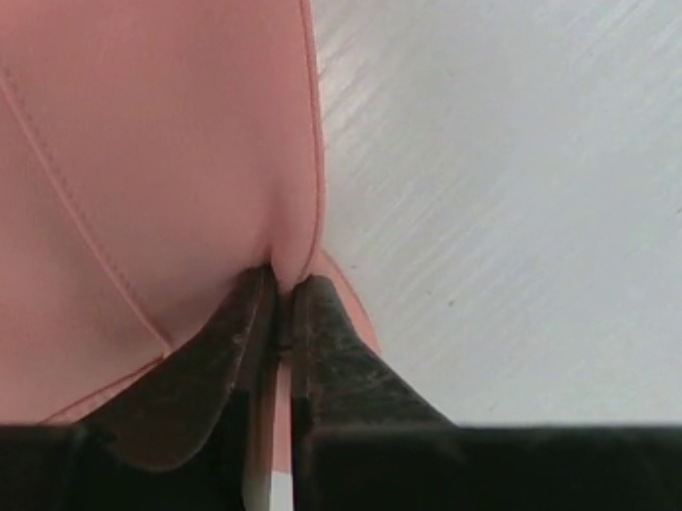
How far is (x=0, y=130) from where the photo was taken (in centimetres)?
12.9

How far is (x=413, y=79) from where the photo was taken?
0.15 meters

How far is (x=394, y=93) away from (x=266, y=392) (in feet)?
0.25

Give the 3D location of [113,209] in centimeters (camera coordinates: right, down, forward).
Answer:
(-4.2, -0.9, 14.1)

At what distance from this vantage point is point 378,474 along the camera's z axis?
3.3 centimetres

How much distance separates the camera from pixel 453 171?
15.8 centimetres

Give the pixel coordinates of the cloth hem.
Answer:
(293,274)

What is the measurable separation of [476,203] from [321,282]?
0.148 feet

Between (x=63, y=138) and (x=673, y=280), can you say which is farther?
(x=673, y=280)

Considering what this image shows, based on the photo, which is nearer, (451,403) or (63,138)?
(63,138)

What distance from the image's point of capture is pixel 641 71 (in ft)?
0.51

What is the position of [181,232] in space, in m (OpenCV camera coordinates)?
(-0.030, -0.004, 0.146)

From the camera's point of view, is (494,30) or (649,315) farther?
(649,315)

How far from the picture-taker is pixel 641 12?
0.15 m

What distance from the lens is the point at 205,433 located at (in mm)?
74

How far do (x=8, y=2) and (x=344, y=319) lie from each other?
0.07 m

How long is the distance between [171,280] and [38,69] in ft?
0.15

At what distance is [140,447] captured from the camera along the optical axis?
0.07 metres
